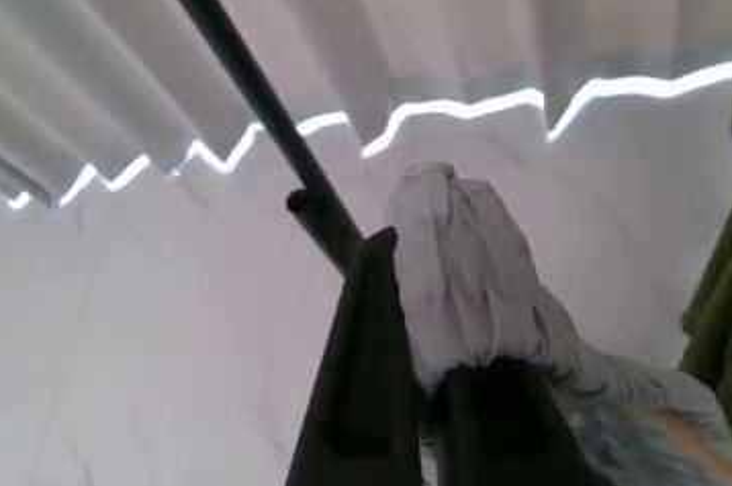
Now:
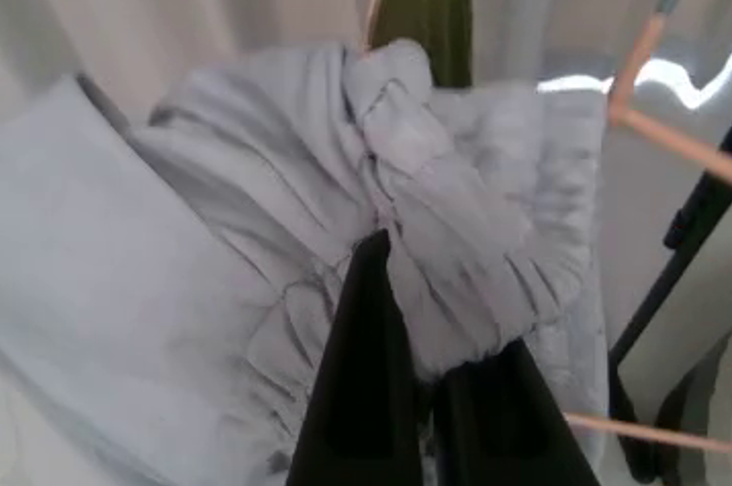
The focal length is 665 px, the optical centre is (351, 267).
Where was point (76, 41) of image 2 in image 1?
out of view
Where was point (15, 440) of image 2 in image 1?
[265, 371]
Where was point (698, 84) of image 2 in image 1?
out of view
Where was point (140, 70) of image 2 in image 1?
[418, 13]
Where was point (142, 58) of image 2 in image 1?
[422, 0]
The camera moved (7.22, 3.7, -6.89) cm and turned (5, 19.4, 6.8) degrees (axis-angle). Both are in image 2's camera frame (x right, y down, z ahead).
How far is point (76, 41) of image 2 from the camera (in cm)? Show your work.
Match in image 1: out of view, so can't triangulate
Depth by eye ≈ 129.4 cm
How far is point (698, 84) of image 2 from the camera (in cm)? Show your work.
Match in image 1: out of view, so can't triangulate
Depth by eye ≈ 159.7 cm
